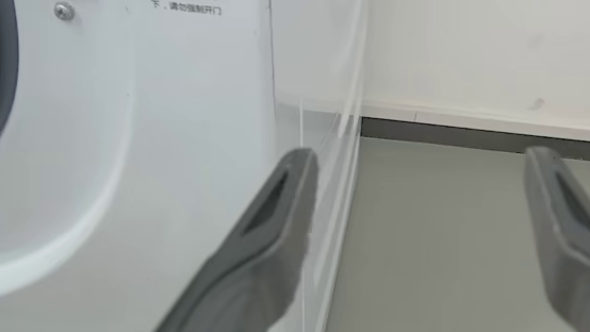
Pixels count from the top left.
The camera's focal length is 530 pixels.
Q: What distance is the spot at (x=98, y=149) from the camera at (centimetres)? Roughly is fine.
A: 32cm
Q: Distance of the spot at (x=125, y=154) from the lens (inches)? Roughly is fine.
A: 12in
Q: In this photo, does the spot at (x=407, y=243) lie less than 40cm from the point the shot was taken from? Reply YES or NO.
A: NO
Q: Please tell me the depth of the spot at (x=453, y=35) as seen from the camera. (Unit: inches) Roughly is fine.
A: 32in
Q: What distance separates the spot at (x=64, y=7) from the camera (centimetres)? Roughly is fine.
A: 27cm
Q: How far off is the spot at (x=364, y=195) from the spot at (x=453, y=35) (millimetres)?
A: 300mm
